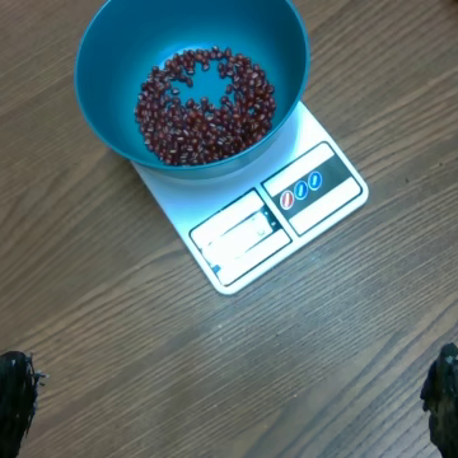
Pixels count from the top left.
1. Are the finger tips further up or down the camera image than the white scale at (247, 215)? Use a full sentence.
The finger tips are further down in the camera image.
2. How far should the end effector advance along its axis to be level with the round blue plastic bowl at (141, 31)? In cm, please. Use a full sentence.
Looking down the gripper's axis, the fingertips are behind the round blue plastic bowl at (141, 31) by 30.6cm.
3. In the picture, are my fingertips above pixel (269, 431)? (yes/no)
Yes.
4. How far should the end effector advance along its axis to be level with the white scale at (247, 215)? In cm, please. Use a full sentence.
Looking down the gripper's axis, the fingertips are behind the white scale at (247, 215) by 24.5cm.
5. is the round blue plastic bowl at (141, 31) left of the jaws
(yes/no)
yes
